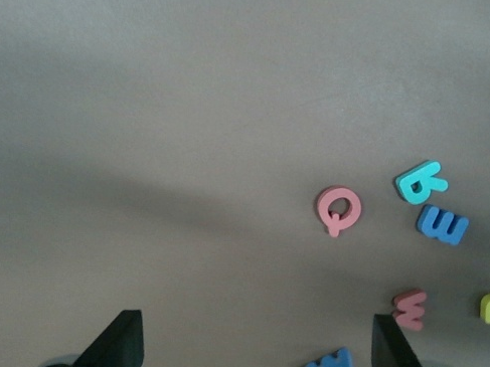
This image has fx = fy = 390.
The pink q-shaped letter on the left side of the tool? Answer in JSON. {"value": false}
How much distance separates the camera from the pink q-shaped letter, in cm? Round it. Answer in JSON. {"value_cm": 30}
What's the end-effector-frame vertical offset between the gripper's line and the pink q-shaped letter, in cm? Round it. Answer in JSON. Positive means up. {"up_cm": 2}
